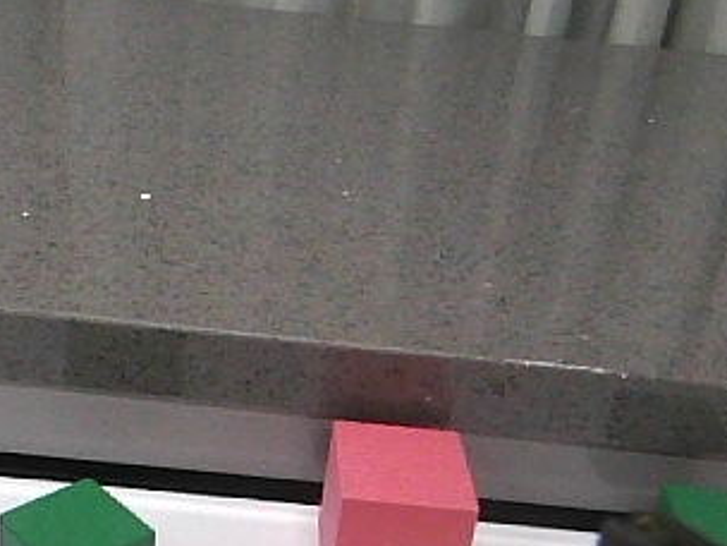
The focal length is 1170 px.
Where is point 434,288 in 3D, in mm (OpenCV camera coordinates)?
(36, 8, 618)

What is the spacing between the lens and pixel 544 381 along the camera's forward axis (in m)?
0.563

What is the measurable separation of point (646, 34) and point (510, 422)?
67.5cm

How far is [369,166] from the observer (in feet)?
2.513

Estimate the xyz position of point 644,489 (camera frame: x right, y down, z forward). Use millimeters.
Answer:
(135, 106, 594)

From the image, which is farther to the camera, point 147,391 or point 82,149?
point 82,149

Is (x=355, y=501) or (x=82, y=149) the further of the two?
(x=82, y=149)

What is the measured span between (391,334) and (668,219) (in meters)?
0.263

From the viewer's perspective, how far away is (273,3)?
1111mm

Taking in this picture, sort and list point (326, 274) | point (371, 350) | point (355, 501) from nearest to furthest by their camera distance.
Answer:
point (355, 501)
point (371, 350)
point (326, 274)

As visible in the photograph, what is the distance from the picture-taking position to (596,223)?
73.4 cm

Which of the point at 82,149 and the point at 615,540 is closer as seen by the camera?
the point at 615,540

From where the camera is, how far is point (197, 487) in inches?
23.07

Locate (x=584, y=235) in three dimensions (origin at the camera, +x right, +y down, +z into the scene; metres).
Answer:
(0.128, -0.021, 0.711)

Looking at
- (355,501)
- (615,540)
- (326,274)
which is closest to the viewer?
(615,540)

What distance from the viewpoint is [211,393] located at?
0.559 meters

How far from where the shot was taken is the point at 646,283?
26.16 inches

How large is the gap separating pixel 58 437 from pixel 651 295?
0.320 meters

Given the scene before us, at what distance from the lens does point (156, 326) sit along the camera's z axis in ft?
1.773

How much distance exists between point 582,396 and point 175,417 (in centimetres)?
19.3

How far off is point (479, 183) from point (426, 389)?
238 mm

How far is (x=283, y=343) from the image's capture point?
548 mm

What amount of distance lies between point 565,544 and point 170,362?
0.707 feet
